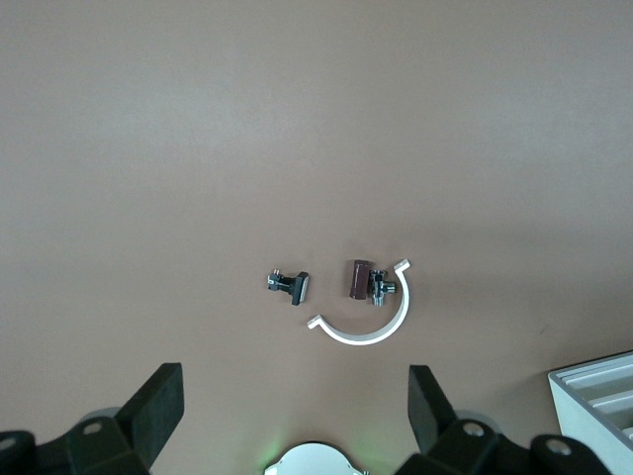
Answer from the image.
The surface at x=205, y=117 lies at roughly 0.60 m from the camera.
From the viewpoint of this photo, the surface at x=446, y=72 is 0.58 m away.
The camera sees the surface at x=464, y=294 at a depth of 0.64 m.
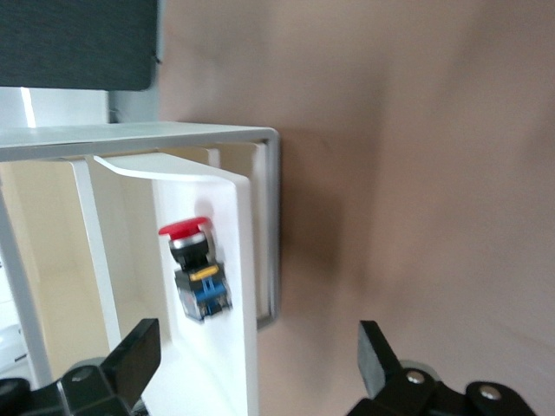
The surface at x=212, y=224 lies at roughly 0.26 m from the camera.
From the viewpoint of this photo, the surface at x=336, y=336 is 0.40 m away.
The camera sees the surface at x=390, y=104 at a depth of 0.29 m.
